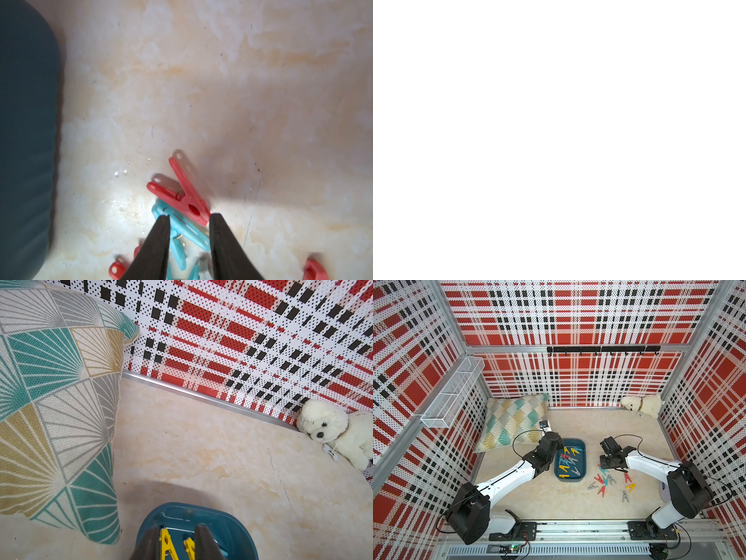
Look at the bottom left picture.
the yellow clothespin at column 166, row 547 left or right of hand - left
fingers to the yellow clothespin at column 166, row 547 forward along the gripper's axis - 10.1 cm
